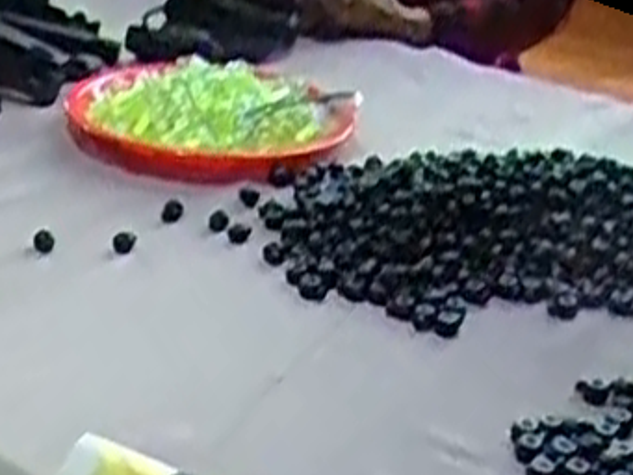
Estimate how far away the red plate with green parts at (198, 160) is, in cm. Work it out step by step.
Edges: (64, 95), (333, 151)
Real size: about 24.1 cm
Size in pixels = sqrt((333 - 64)^2 + (151 - 95)^2) = 275 px
Focal length: about 1220 px
Depth = focal length * real size / size in pixels = 1220 * 24.1 / 275 = 106.9 cm
